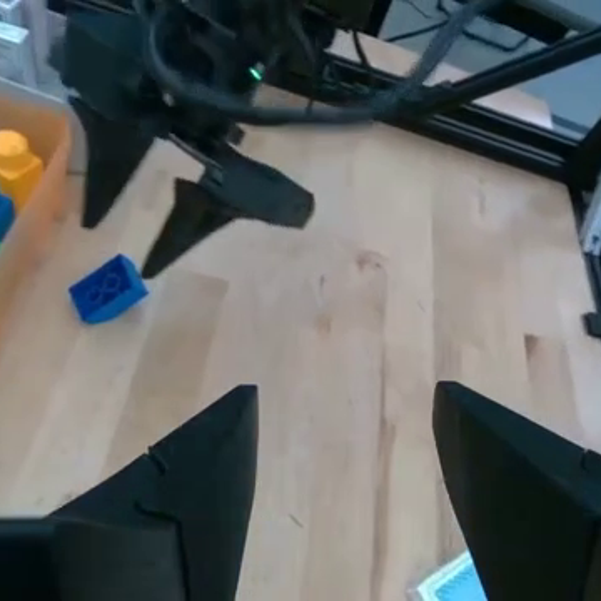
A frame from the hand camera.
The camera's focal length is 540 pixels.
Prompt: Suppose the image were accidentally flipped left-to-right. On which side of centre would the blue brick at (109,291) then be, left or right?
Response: right

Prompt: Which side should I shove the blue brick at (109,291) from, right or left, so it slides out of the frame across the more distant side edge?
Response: left

